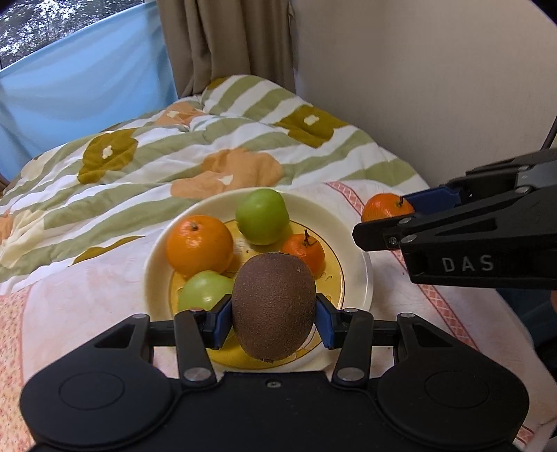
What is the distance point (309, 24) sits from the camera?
34.65 inches

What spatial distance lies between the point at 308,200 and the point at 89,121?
1.338 meters

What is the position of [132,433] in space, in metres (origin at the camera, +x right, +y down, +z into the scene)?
(-0.029, 0.039, 0.036)

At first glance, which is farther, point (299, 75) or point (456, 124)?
point (299, 75)

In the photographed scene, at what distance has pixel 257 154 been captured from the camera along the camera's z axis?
2.149 ft

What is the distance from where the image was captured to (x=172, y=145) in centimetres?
66.8

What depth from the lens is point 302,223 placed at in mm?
270

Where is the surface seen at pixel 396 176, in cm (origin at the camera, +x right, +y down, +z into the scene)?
(29.4, -15.6, 56.8)

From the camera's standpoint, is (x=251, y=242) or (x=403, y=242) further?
(x=251, y=242)

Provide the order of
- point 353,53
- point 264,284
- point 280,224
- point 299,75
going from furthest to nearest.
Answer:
point 299,75 > point 353,53 > point 280,224 > point 264,284

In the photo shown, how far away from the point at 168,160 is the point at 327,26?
87.0cm

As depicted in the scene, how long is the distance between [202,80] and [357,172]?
843mm

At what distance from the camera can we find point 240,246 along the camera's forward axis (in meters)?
0.257

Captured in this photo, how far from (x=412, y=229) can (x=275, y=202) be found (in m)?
0.144

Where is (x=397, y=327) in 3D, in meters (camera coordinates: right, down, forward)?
(0.048, 0.034, 0.092)

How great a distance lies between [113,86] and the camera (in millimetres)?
937

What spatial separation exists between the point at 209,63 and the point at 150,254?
1025 mm

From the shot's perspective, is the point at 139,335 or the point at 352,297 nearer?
the point at 139,335

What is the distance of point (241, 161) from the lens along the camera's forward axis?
2.136 feet

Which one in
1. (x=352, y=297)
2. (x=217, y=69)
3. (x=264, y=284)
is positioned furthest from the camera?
(x=217, y=69)

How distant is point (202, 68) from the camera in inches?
35.19

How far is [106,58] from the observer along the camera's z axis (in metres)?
0.817

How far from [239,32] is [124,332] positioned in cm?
124.2
